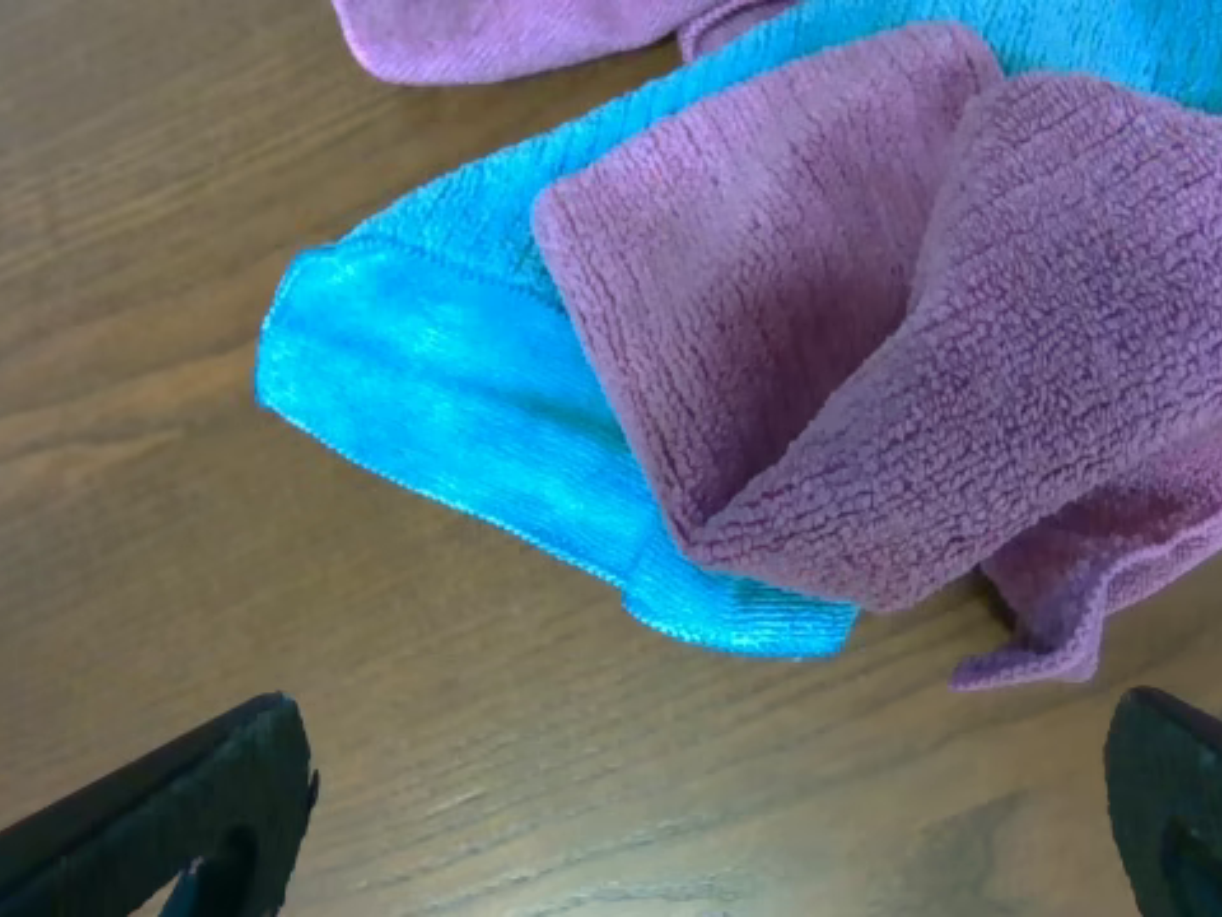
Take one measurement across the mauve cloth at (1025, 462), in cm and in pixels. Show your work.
Physical size: about 11.4 cm
Opposite edges: (1025, 77), (1025, 678)
Size in pixels = 678 - 77 = 601 px
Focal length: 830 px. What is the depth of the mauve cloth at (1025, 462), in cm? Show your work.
Depth = focal length * physical size / size in pixels = 830 * 11.4 / 601 = 15.7 cm
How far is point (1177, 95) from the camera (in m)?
0.221
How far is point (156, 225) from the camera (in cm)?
27.2
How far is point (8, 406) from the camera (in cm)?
26.5
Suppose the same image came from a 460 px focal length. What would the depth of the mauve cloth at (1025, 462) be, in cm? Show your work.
Depth = focal length * physical size / size in pixels = 460 * 11.4 / 601 = 8.7 cm
